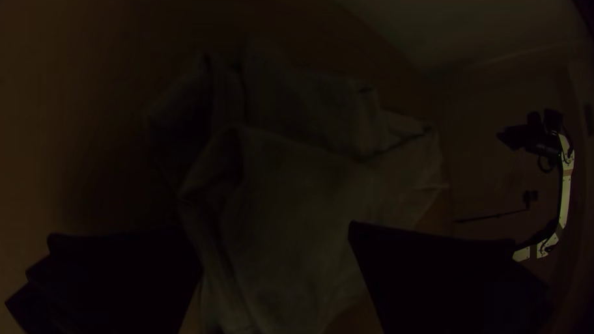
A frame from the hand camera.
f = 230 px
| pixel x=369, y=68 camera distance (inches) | 12.1 |
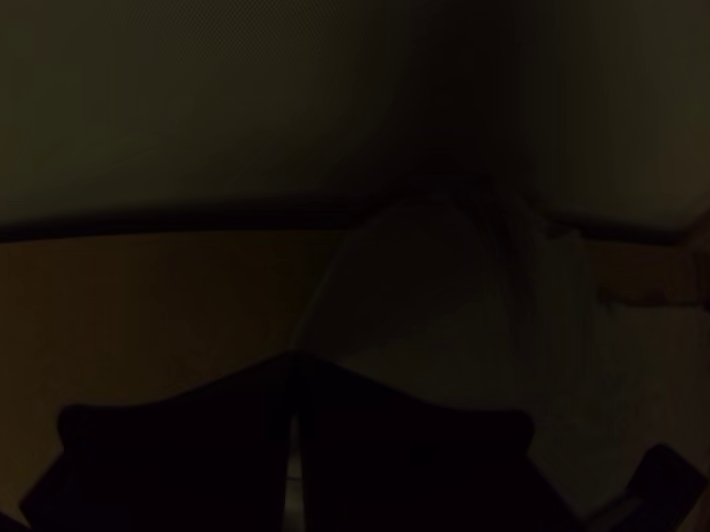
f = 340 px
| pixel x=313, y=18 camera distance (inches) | 4.0 |
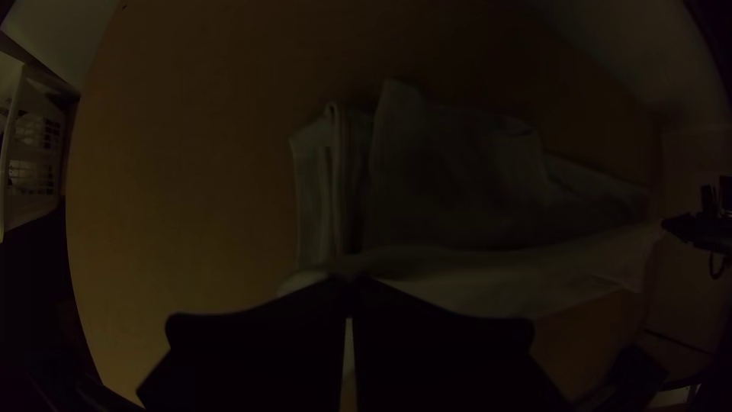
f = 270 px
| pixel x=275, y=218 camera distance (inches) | 7.8 |
